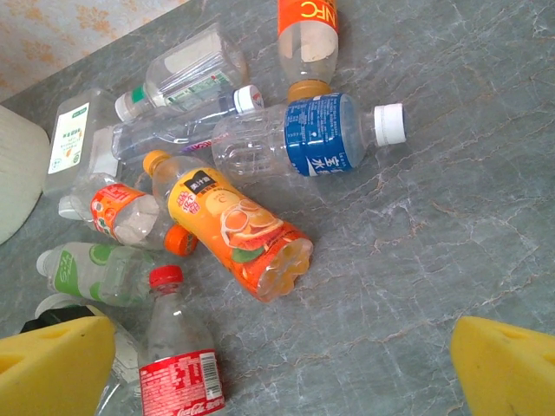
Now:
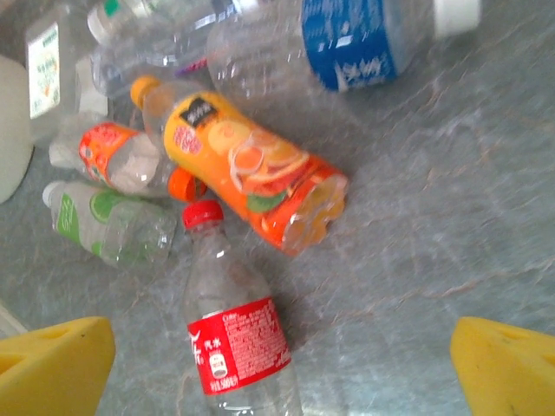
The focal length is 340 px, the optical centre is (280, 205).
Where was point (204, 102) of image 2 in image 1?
[205, 174]
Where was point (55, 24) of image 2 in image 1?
[87, 103]
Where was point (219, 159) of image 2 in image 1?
[213, 219]
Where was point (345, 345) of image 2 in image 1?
[304, 386]
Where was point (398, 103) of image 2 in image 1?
[353, 188]
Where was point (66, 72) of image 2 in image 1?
[88, 139]
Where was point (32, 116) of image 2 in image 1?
[50, 172]
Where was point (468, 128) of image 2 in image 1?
[403, 210]
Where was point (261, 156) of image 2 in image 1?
[246, 219]
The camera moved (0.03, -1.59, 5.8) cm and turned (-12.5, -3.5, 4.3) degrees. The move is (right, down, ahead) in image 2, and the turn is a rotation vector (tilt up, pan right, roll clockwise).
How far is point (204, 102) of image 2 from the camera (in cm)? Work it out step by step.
Same point in image 1: (205, 174)
Lens distortion: small
Corrected for the turn = (205, 174) rotated by (12.5, 3.5, -4.3) degrees = (219, 103)
Shift in x = 219 - 204 = 15 px
Pixels from centre = 219 - 280 = -61 px
Depth = (focal length × move right - pixels from centre × move ahead) / shift = (340 × 0.03 - (-61) × 5.8) / 15 = (10.2 - (-353.8)) / 15 = 364 / 15 = 24.3 cm
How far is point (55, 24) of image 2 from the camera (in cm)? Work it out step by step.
Same point in image 1: (87, 103)
Lens distortion: small
Corrected for the turn = (87, 103) rotated by (12.5, 3.5, -4.3) degrees = (88, 36)
Shift in x = 88 - 55 = 33 px
Pixels from centre = 88 - 280 = -192 px
Depth = (focal length × move right - pixels from centre × move ahead) / shift = (340 × 0.03 - (-192) × 5.8) / 33 = (10.2 - (-1113.6)) / 33 = 1123.8 / 33 = 34.1 cm
